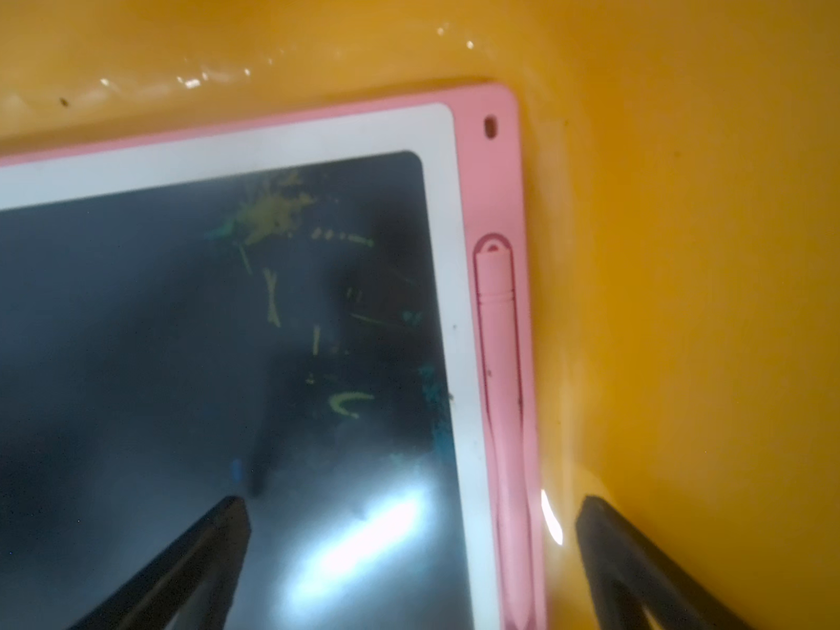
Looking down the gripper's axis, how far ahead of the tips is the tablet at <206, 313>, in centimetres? 1.7 centimetres.
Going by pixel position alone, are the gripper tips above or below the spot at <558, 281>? Below.
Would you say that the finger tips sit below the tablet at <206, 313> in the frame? Yes.
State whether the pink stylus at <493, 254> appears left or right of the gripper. Right.
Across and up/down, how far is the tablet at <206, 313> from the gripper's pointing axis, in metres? Left 0.054 metres, then up 0.048 metres.
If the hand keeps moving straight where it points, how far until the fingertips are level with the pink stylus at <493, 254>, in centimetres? 2.1 centimetres.
